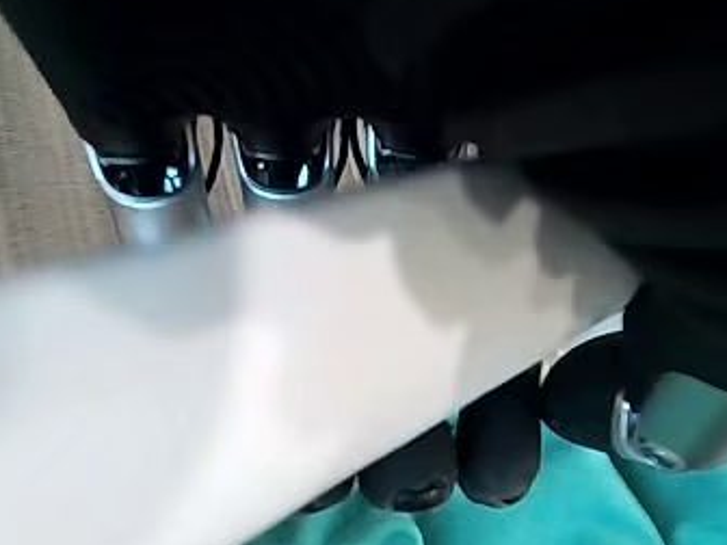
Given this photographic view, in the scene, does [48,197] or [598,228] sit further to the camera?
[48,197]

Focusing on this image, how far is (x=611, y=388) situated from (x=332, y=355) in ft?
0.148

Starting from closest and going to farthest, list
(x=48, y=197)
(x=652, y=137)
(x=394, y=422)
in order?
(x=652, y=137), (x=394, y=422), (x=48, y=197)

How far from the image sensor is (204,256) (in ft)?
0.225

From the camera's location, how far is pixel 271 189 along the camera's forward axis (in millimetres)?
96

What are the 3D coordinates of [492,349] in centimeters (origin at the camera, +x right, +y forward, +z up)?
(1.6, 8.4, -1.0)

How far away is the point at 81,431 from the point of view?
0.060 metres

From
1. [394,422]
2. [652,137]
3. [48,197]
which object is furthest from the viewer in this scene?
[48,197]

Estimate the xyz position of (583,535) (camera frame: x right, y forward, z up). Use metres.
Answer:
(0.050, 0.144, -0.059)

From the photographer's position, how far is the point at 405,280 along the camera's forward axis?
0.078 meters

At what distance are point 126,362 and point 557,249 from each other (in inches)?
2.10

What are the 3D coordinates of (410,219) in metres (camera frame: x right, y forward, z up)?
(0.005, 0.077, 0.006)

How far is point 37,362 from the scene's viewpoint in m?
0.060

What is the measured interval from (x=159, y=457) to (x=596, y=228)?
5.1 centimetres

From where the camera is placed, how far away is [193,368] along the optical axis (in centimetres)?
6.6

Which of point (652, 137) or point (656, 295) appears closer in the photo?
point (652, 137)

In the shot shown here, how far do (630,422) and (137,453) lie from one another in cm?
6.6

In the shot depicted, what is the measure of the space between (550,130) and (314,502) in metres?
0.068

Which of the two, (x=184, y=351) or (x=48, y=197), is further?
(x=48, y=197)

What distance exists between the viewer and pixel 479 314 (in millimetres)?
82

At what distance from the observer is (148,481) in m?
0.063

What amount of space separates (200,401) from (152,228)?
1.98 inches

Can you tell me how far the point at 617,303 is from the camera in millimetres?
93
